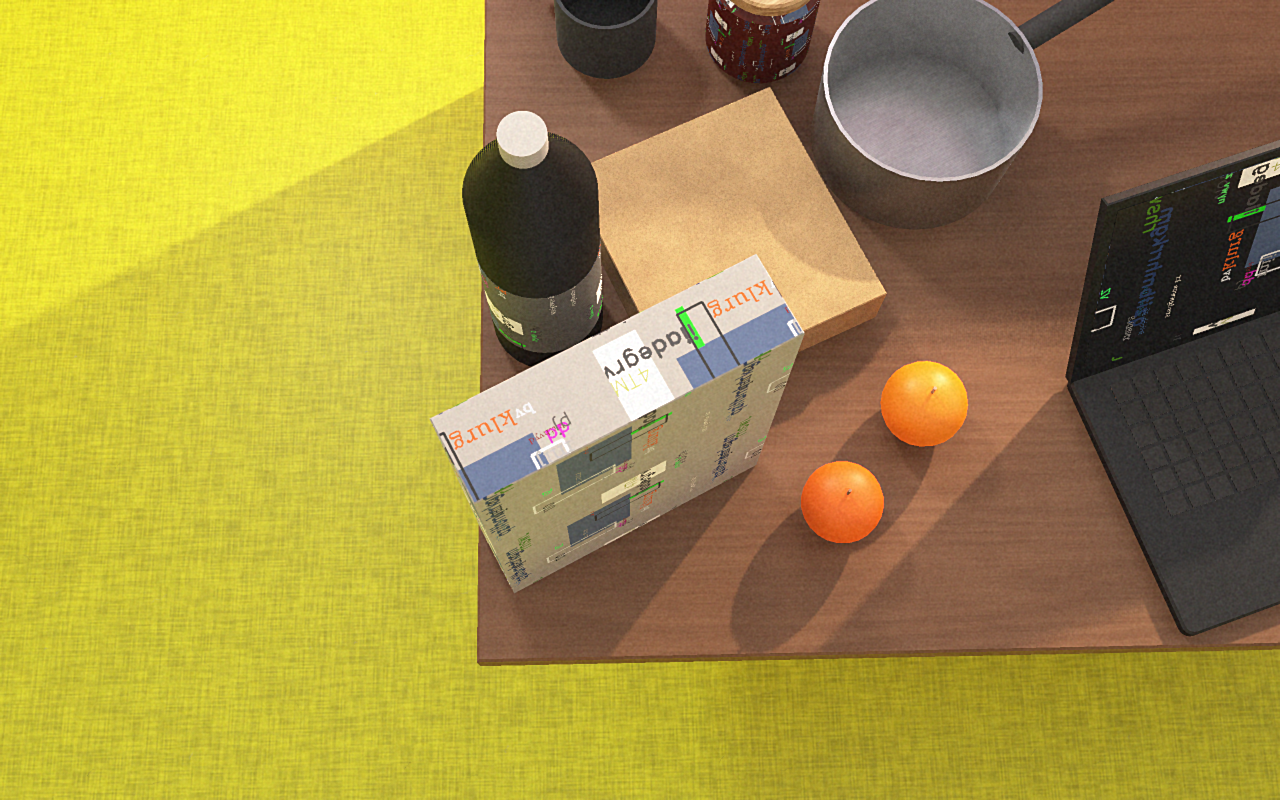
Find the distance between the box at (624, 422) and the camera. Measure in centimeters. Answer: 78.6 centimetres
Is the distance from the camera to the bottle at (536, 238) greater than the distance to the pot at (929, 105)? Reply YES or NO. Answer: NO
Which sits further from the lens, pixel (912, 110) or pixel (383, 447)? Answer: Pixel (383, 447)
